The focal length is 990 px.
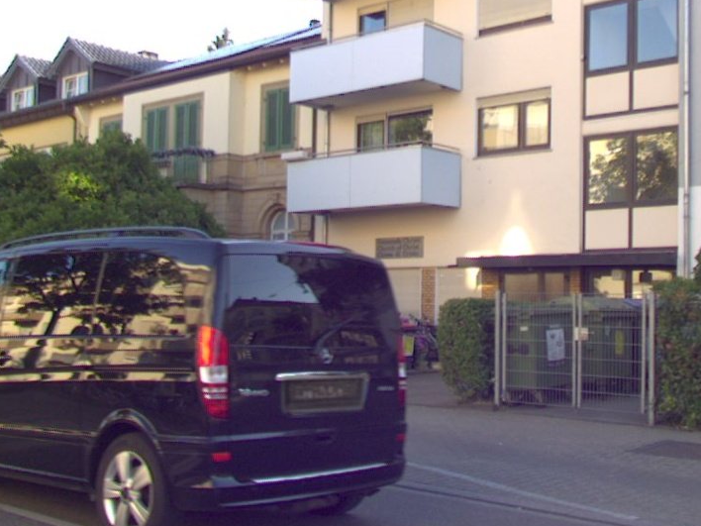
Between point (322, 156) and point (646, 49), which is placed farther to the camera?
point (322, 156)

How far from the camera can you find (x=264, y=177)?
27.2 metres

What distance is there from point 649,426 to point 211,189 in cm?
1785

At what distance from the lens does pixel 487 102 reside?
22.3 meters

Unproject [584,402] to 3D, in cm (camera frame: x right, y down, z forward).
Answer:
(295, 170, 1232)

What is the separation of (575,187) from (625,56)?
12.3 feet

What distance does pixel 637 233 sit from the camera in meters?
19.7

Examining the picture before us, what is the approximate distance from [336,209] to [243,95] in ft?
20.7

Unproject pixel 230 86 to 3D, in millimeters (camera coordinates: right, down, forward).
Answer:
(-3310, -4762, 27507)

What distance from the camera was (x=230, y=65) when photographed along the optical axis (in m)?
27.4

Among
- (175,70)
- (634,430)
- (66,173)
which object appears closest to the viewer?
(634,430)

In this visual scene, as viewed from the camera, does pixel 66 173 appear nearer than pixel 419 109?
Yes

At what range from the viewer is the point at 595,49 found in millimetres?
21191

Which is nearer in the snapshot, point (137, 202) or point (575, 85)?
point (575, 85)

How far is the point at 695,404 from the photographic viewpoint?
11.5m

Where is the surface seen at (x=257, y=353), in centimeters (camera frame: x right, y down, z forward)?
(-46, 44, 505)

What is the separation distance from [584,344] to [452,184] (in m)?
9.03

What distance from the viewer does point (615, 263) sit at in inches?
744

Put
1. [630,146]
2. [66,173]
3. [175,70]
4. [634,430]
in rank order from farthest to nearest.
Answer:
1. [175,70]
2. [66,173]
3. [630,146]
4. [634,430]

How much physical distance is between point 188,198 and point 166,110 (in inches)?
144

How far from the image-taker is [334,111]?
83.3 feet

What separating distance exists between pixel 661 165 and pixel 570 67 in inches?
165

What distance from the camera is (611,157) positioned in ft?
70.9
